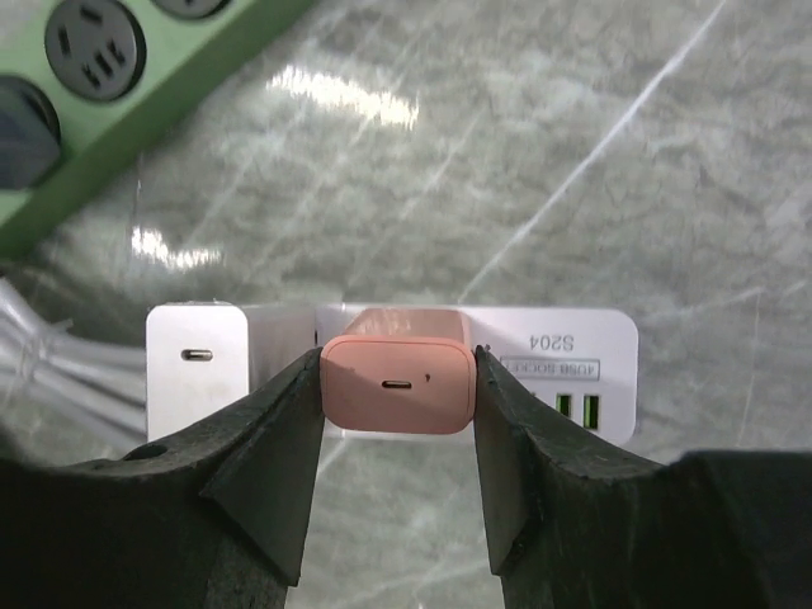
right of the claw: the white adapter at (x=212, y=352)? (Y/N)
=> N
Closer to the jaws, the white power strip at (x=574, y=355) or is it the green power strip at (x=190, y=50)? Use a full sentence.
=> Among the white power strip at (x=574, y=355) and the green power strip at (x=190, y=50), the end effector's fingertips are closer to the white power strip.
If I'm looking through this camera, how far away is the white adapter at (x=212, y=352)? Use a full sentence.
=> As far as I can tell, the white adapter at (x=212, y=352) is 128 millimetres from the camera.
